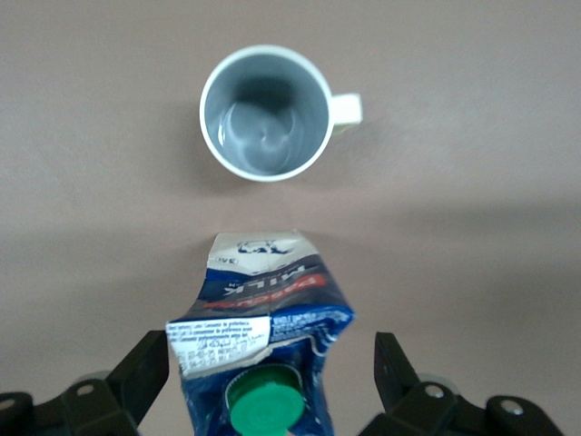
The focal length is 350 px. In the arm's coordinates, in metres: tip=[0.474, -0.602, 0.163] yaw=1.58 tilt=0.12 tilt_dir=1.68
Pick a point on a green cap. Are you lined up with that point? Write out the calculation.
Green cap: pixel (265, 401)
Going straight down, the gripper lands at: (271, 355)
Error right in the image ≈ -0.004 m
Error up in the image ≈ -0.003 m
Image right, in the arm's axes = (cos(yaw), sin(yaw)) = (cos(1.58), sin(1.58)) = (-0.009, 1.000)
Image up, in the arm's axes = (-sin(yaw), cos(yaw)) = (-1.000, -0.009)
Move = error right × image right + error up × image up = -0.004 × (-0.009, 1.000) + (-0.003) × (-1.000, -0.009) = (0.003, -0.004) m
New position = tip + move = (0.474, -0.602) + (0.003, -0.004) = (0.477, -0.606) m
Distance to move = √(0.003² + (-0.004)²) = 0.005 m
Lined up (within 0.02 m)? 0.005 < 0.02, so yes
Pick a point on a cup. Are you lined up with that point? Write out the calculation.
Cup: pixel (270, 113)
Going straight down, the gripper lands at: (271, 355)
Error right in the image ≈ 0.011 m
Error up in the image ≈ 0.144 m
Image right, in the arm's axes = (cos(yaw), sin(yaw)) = (cos(1.58), sin(1.58)) = (-0.009, 1.000)
Image up, in the arm's axes = (-sin(yaw), cos(yaw)) = (-1.000, -0.009)
Move = error right × image right + error up × image up = 0.011 × (-0.009, 1.000) + 0.144 × (-1.000, -0.009) = (-0.144, 0.010) m
New position = tip + move = (0.474, -0.602) + (-0.144, 0.010) = (0.330, -0.592) m
Distance to move = √((-0.144)² + 0.010²) = 0.144 m
Lined up (within 0.02 m)? 0.144 ≥ 0.02, so no
